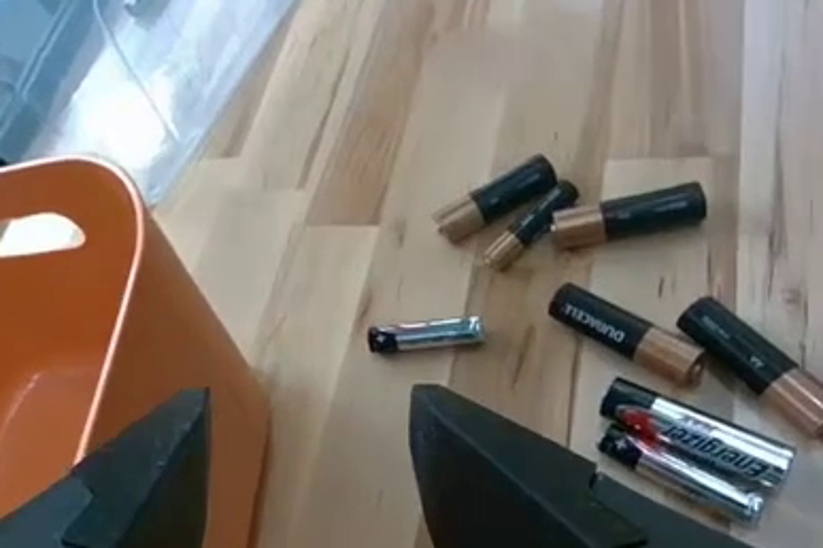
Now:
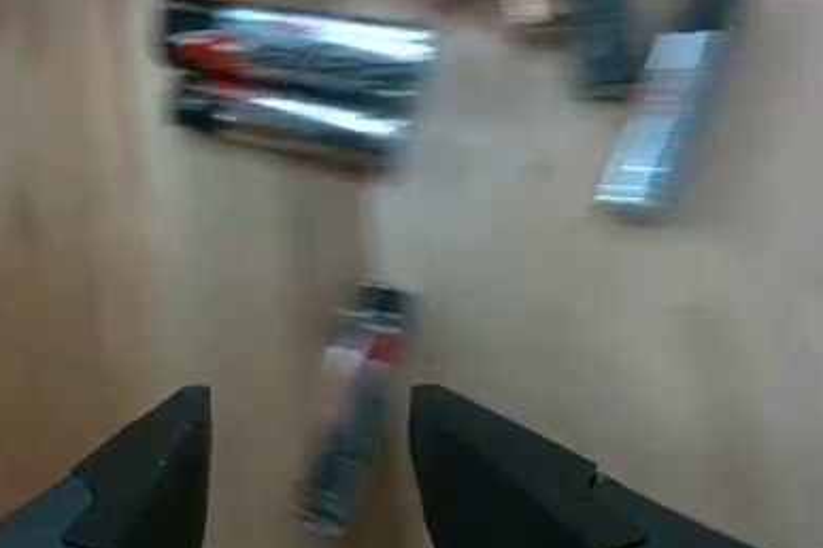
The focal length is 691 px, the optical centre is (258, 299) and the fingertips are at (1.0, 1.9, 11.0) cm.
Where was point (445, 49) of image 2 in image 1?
[800, 461]
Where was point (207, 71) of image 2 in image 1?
[630, 427]
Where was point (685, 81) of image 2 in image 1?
out of view
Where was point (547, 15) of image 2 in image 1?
out of view
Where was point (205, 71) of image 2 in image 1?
[629, 427]
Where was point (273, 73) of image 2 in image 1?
[677, 443]
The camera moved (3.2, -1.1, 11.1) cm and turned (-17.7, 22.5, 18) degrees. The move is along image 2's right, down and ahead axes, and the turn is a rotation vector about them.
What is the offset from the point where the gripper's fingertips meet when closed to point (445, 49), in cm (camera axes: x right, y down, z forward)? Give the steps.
In image 1: (800, 461)
Lens distortion: small
Without the rotation = (800, 461) rotated by (17.7, -22.5, -18) degrees = (444, 130)
Parallax in y = 130 − 49 = 81 px
Pixels from centre = 130 − 299 = -169 px
Depth = (focal length × move down − pixels from centre × move ahead) / parallax = (691 × (-1.1) − (-169) × 11.1) / 81 = (-760.1 − (-1875.9)) / 81 = 1115.8 / 81 = 13.8 cm
Right of the camera = (x − centre x) × depth / focal length = (445 − 258) × 13.8 / 691 = 3.7 cm
Down from the camera = (y − centre y) × depth / focal length = (49 − 299) × 13.8 / 691 = -5.0 cm
From the fingertips = (right, down, depth) − fingertips = (3.7, -5.0, 13.8) − (1.0, 1.9, 11.0) = (2.7, -6.9, 2.8) cm
If I closed now, would that point be between the fingertips? no
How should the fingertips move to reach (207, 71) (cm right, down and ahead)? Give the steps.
In image 1: (630, 427)
Lens distortion: small
Without the rotation = (630, 427) rotated by (17.7, -22.5, -18) degrees = (319, 141)
Parallax in x = 319 − 207 = 112 px
Pixels from centre = 319 − 258 = 61 px
Depth = (focal length × move right − pixels from centre × move ahead) / parallax = (691 × 3.2 − 61 × 11.1) / 112 = (2211.2 − 677.1) / 112 = 1534.1 / 112 = 13.7 cm
Right of the camera = (x − centre x) × depth / focal length = (207 − 258) × 13.7 / 691 = -1.0 cm
Down from the camera = (y − centre y) × depth / focal length = (71 − 299) × 13.7 / 691 = -4.5 cm
From the fingertips = (right, down, depth) − fingertips = (-1.0, -4.5, 13.7) − (1.0, 1.9, 11.0) = (-2.0, -6.4, 2.7) cm
If I closed now, would that point be between the fingertips? no
